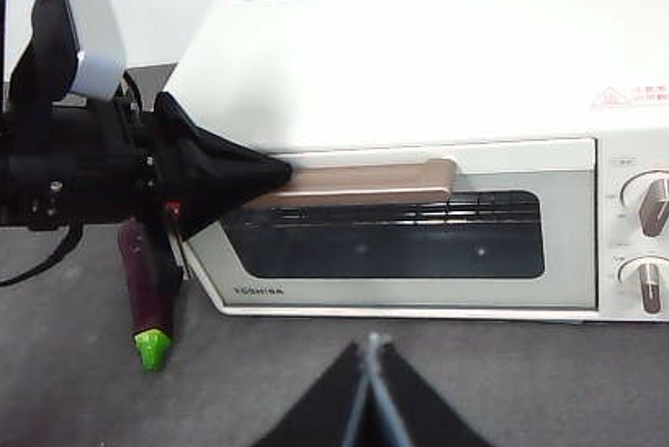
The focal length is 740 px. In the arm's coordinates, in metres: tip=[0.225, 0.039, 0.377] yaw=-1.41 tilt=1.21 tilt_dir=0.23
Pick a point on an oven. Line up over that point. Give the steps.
Oven: pixel (494, 54)
Where the gripper would land: below the image
Gap right in the image ≈ 0.050 m
Gap up in the image ≈ 0.335 m
Image right, in the arm's axes = (cos(yaw), sin(yaw)) = (cos(-1.41), sin(-1.41)) = (0.160, -0.987)
Image up, in the arm's axes = (-sin(yaw), cos(yaw)) = (0.987, 0.160)
Move = gap right · image right + gap up · image up = 0.050 · (0.160, -0.987) + 0.335 · (0.987, 0.160) = (0.339, 0.004) m
New position = tip + move = (0.225, 0.039) + (0.339, 0.004) = (0.564, 0.043) m
Length of the move = √(0.339² + 0.004²) = 0.339 m
Already lined up (within 0.02 m)? 0.339 ≥ 0.02, so no
